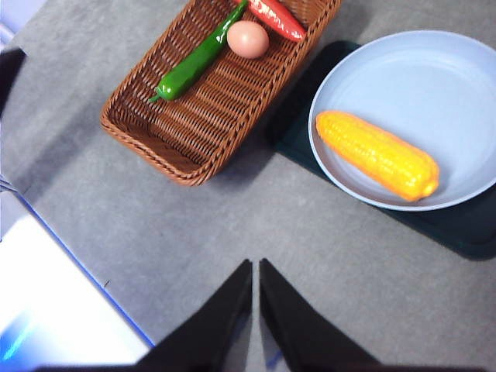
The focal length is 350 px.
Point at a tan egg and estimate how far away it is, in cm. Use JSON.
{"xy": [248, 39], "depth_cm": 43.1}
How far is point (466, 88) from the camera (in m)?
0.356
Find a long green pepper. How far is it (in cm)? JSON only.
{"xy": [195, 63], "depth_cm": 45.8}
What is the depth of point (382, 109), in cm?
38.2
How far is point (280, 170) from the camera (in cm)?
40.4
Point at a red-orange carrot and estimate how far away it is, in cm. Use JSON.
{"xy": [277, 17], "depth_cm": 44.0}
